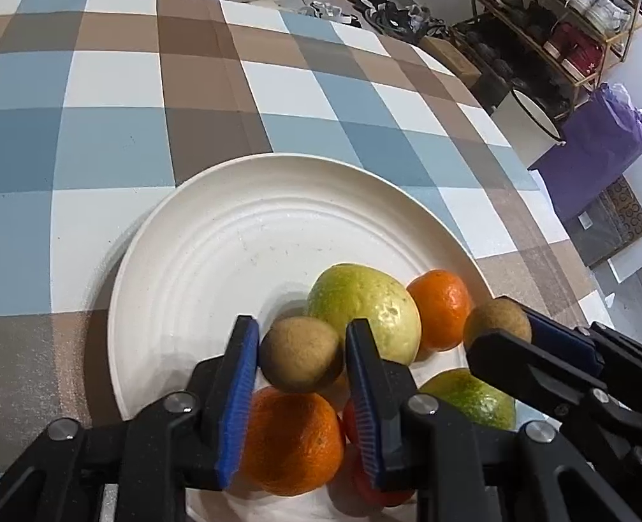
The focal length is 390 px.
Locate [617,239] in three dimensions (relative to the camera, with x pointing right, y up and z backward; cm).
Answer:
(111.7, 5.2, -116.6)

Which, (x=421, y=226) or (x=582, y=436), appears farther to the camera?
(x=421, y=226)

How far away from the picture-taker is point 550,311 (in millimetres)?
285

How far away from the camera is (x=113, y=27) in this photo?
0.767 ft

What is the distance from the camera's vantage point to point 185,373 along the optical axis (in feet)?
0.47

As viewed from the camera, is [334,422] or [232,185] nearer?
[334,422]

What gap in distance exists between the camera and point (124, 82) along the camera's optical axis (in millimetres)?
211

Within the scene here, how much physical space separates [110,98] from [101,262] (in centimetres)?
11.4

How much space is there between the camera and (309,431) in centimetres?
12.0

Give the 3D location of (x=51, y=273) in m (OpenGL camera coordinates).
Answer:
(-0.115, -0.008, -0.140)

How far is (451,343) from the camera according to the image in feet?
0.60

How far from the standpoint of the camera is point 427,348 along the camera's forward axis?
188 mm

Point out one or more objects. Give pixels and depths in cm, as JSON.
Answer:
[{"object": "yellow-green guava", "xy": [366, 304], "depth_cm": 14.3}, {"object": "green citrus", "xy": [474, 399], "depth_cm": 14.3}, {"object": "shoe rack", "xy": [569, 13], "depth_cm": 101.0}, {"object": "white plate", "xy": [212, 262], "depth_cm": 17.1}, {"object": "small brown round fruit", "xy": [300, 353], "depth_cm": 11.1}]

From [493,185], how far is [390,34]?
1471 millimetres

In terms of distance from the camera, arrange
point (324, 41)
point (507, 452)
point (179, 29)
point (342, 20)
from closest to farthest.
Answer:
point (507, 452)
point (179, 29)
point (324, 41)
point (342, 20)

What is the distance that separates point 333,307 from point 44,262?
0.13 metres

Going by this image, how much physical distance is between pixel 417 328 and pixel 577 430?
75 millimetres

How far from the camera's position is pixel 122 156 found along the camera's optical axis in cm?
18.6
